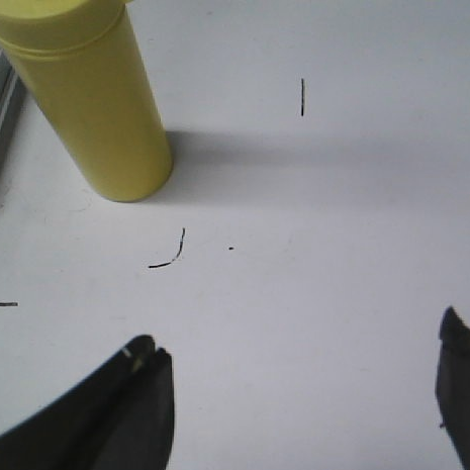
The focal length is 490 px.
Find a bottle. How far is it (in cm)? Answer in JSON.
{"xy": [71, 50], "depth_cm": 23.2}
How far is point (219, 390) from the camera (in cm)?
30.2
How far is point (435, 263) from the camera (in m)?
0.343
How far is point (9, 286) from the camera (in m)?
0.326
